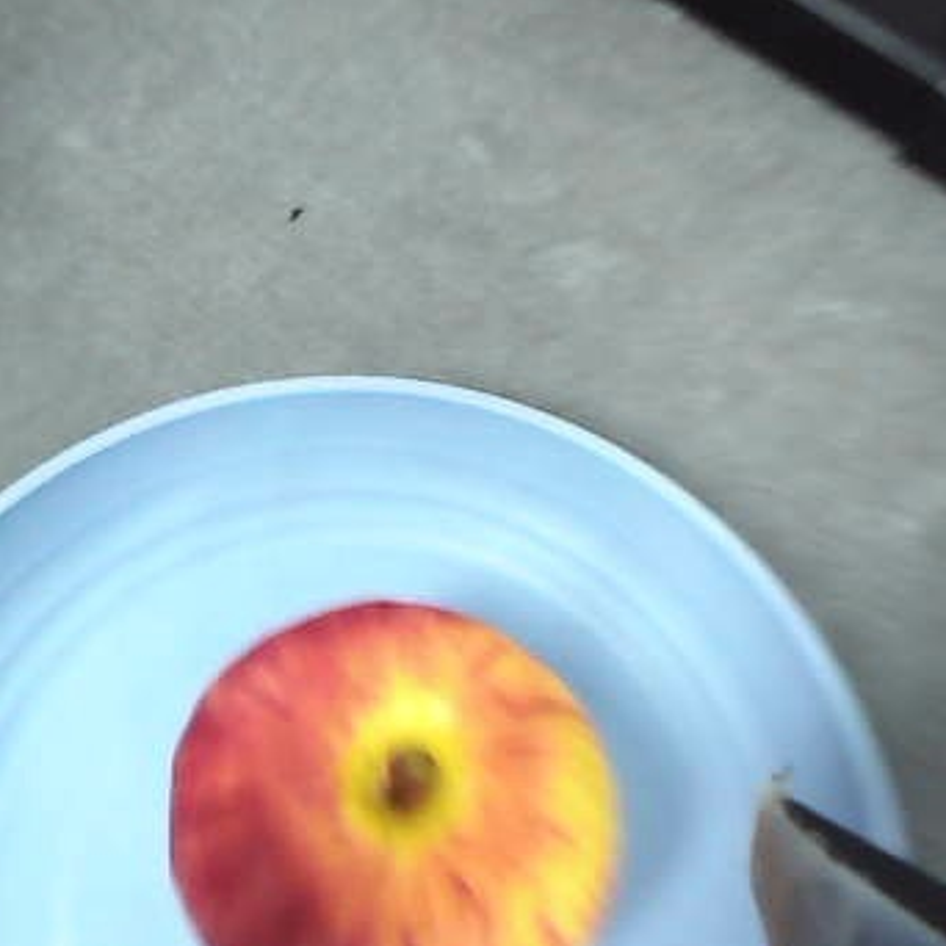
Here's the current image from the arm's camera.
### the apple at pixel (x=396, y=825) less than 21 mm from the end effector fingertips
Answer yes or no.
No

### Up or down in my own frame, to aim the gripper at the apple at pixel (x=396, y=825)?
Down

